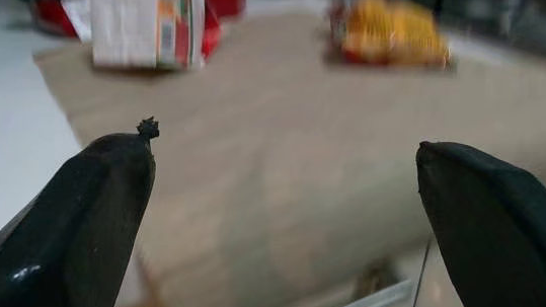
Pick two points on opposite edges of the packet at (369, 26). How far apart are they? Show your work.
Real span ≈ 8.7 cm
Endpoints: (331, 26), (437, 28)
Apparent span = √((437 − 331)² + (28 − 26)²) = 106 px
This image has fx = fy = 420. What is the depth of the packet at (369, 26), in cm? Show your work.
Distance from the camera = focal length × real span ÷ apparent span = 420 × 8.7 ÷ 106 = 34.5 cm
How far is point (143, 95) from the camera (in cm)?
31.3
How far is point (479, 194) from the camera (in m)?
0.075
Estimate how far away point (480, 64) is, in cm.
34.3
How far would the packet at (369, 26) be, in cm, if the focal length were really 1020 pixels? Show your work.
Distance from the camera = focal length × real span ÷ apparent span = 1020 × 8.7 ÷ 106 = 83.7 cm
